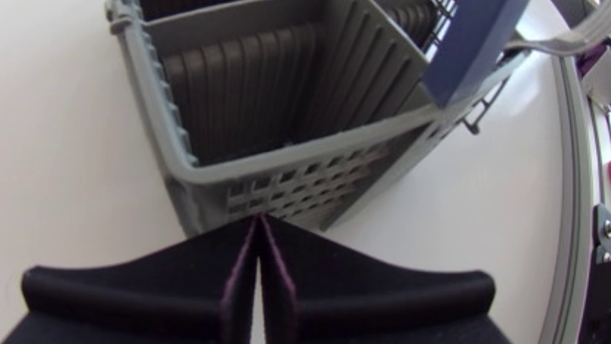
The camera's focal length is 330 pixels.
the surface at (x=19, y=265) z distance from camera	13.2 cm
the surface at (x=21, y=241) → the surface at (x=14, y=62) length	15.5 cm
camera distance the surface at (x=527, y=71) minus the surface at (x=104, y=39)	11.1 cm
the surface at (x=21, y=241) camera depth	13.8 cm
the surface at (x=530, y=76) camera depth	32.0 cm
the surface at (x=14, y=62) distance to camera	18.2 cm
the surface at (x=315, y=270) camera depth	5.9 cm
the surface at (x=19, y=265) → the surface at (x=527, y=71) length	49.5 cm
